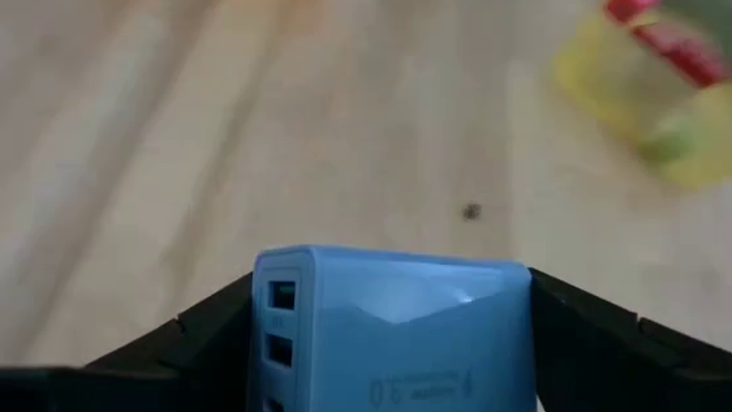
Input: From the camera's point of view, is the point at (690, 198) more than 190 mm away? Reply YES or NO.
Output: YES
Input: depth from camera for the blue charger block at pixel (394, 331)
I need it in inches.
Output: roughly 3 in
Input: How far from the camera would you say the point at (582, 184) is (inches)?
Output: roughly 13 in
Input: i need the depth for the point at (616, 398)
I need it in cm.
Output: roughly 7 cm
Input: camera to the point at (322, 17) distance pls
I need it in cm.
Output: roughly 31 cm
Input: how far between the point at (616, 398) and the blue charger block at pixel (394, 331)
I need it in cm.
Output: roughly 4 cm
